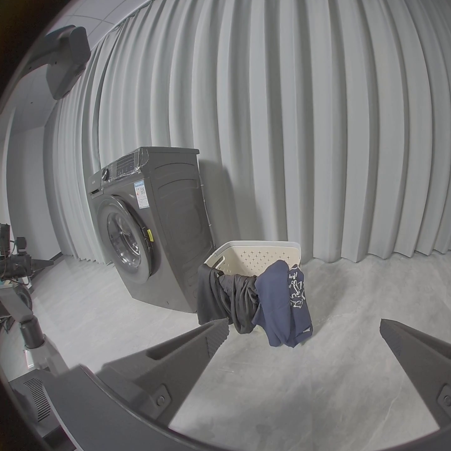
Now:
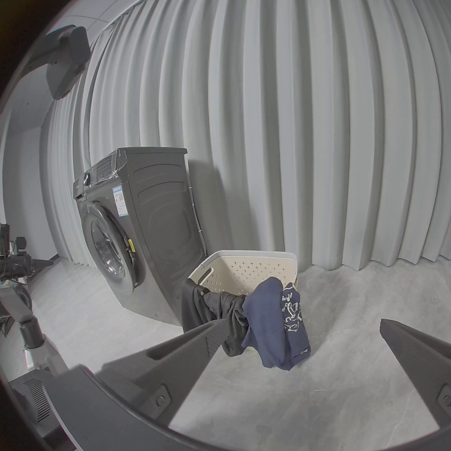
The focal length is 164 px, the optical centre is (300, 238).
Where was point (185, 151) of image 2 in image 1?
[197, 151]
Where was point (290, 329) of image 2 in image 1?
[295, 305]
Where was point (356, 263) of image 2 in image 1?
[354, 256]
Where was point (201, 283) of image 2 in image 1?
[215, 268]
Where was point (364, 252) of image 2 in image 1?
[361, 246]
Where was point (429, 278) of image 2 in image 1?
[423, 270]
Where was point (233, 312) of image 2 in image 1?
[246, 290]
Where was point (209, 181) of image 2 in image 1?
[218, 179]
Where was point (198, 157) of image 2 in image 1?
[208, 157]
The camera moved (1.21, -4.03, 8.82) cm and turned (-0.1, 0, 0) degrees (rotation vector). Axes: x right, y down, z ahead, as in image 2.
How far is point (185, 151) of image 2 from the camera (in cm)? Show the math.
In image 1: (197, 151)
Lens distortion: too large to triangulate
Depth by eye ≈ 66.3 cm
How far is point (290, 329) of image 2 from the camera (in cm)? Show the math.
In image 1: (295, 305)
Lens distortion: too large to triangulate
Depth by eye ≈ 44.2 cm
